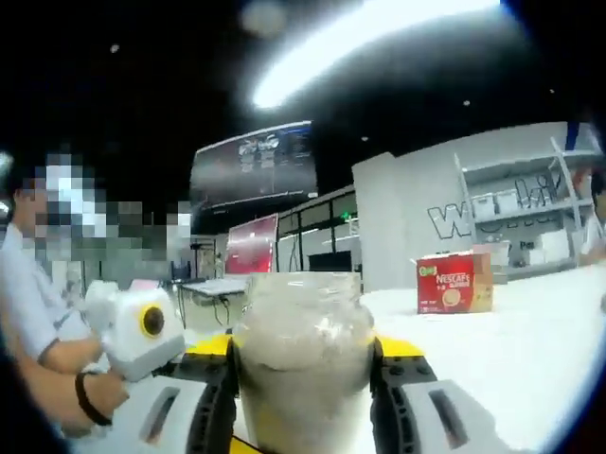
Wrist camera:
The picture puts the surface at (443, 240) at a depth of 2.21m.
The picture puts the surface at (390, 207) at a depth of 2.59m.
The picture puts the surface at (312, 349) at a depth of 0.07m.
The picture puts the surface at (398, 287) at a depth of 2.44m.
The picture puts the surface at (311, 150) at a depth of 0.71m.
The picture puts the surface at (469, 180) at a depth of 1.69m.
